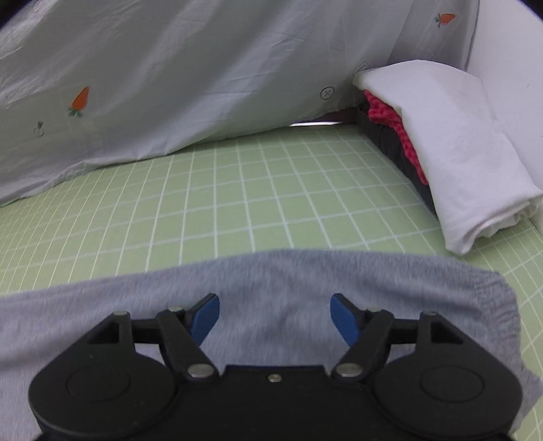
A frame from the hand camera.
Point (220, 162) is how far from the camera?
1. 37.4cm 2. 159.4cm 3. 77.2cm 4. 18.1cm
1
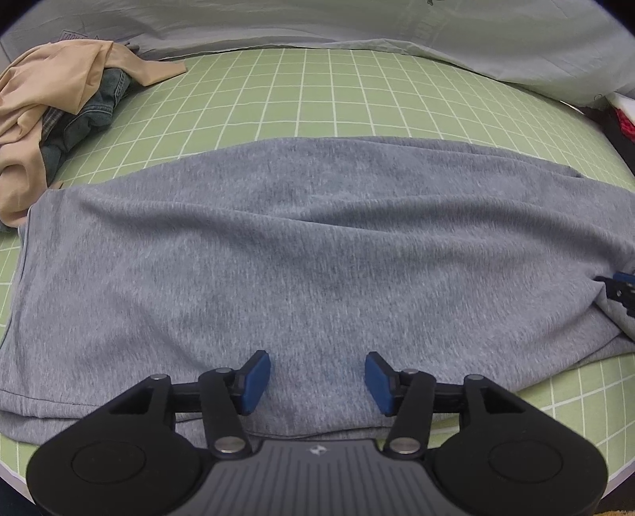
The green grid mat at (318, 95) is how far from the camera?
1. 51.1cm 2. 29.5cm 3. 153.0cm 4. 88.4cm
2
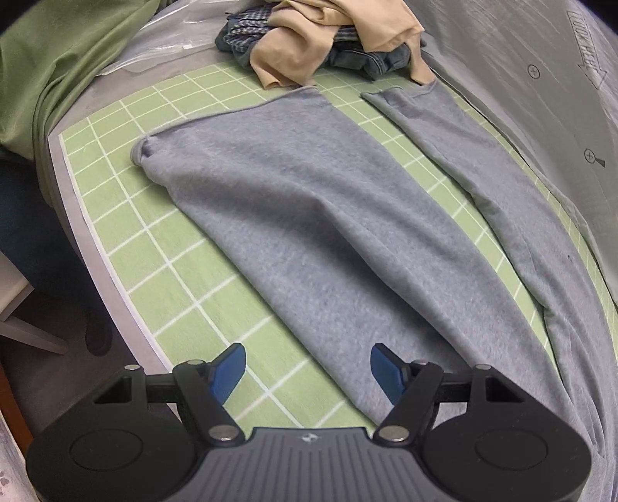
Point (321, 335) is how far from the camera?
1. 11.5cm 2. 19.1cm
2
